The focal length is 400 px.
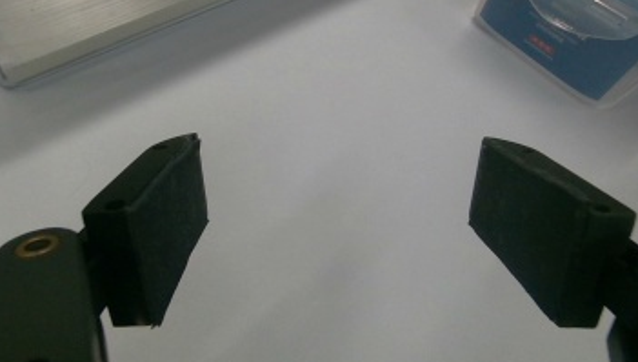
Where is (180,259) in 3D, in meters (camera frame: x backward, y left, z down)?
(-0.092, 0.032, 0.018)

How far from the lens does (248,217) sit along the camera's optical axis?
0.19 m

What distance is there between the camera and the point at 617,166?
237 mm

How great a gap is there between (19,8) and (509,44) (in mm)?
317

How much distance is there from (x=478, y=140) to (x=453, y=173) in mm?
32

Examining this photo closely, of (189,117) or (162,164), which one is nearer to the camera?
(162,164)

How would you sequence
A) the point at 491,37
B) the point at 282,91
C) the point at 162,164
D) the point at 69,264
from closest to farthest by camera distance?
the point at 69,264 → the point at 162,164 → the point at 282,91 → the point at 491,37

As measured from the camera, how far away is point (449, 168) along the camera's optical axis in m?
0.22

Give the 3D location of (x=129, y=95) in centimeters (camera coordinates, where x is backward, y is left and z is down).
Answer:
(-21.9, 10.7, -4.8)

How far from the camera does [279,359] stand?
0.16 metres

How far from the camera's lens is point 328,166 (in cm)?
21.1

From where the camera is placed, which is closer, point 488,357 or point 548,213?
point 548,213

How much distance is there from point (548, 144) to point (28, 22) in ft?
1.03

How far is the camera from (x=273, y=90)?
9.22 inches

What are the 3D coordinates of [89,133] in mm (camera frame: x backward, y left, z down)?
(-203, 120, -25)

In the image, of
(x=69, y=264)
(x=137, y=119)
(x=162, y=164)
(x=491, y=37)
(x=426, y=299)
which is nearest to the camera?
(x=69, y=264)

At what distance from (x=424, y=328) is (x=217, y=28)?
0.709 feet

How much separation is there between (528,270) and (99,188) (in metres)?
0.18

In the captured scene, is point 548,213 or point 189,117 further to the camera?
point 189,117

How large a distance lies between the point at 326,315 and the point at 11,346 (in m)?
0.13

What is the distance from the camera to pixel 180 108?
219 millimetres

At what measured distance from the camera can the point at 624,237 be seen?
0.08 m

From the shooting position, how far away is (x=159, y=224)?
0.267 ft
